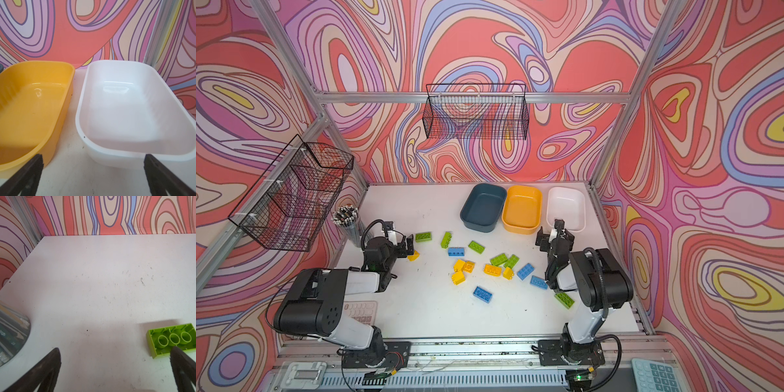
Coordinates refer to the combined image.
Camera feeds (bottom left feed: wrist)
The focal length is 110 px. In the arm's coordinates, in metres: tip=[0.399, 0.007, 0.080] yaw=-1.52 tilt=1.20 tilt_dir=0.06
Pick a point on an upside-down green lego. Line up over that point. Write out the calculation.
Upside-down green lego: pixel (175, 340)
Where the gripper would land: (114, 370)
Offset right in the picture ~ 0.085 m
Offset up in the picture ~ 0.029 m
Picture right, in the arm's axes = (cos(yaw), sin(yaw)) = (cos(-1.52), sin(-1.52)) = (0.051, -0.999)
Picture up, in the arm's axes = (-sin(yaw), cos(yaw)) = (0.999, 0.051)
Move = offset right * picture right + offset up * picture up = 0.085 * (0.051, -0.999) + 0.029 * (0.999, 0.051) = (0.033, -0.083) m
Target = tip + move = (0.399, 0.007) + (0.033, -0.083) = (0.432, -0.076) m
Distance to move = sqrt(0.033**2 + (-0.083)**2) = 0.089 m
Lined up before moving (within 0.02 m)? 0.089 >= 0.02, so no
